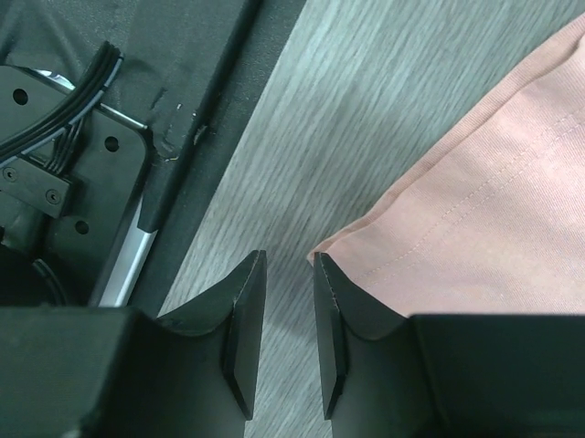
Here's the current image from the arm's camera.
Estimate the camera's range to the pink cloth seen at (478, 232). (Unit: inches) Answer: About 6.0 inches.
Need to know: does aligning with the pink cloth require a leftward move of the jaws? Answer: No.
